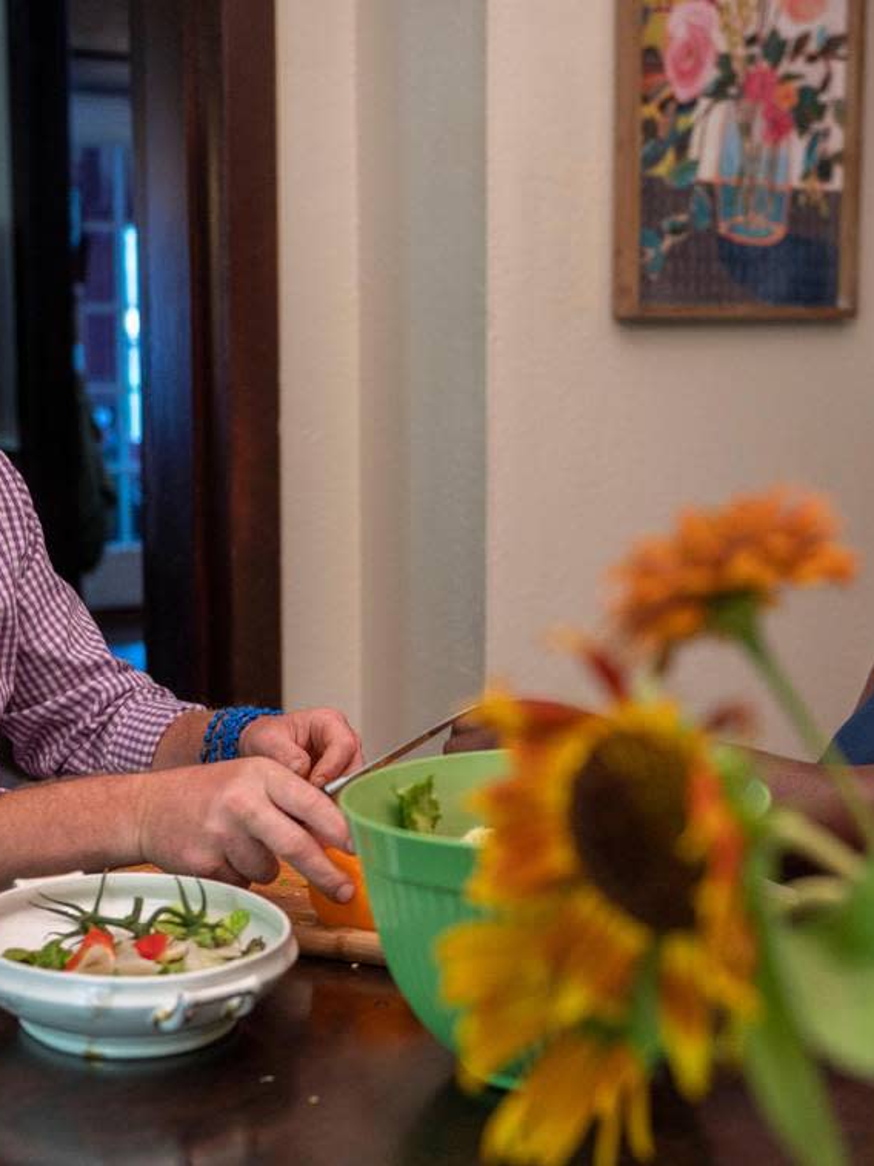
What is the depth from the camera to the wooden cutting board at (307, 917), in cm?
128.3
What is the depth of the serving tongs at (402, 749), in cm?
136.4
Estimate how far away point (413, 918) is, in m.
0.973
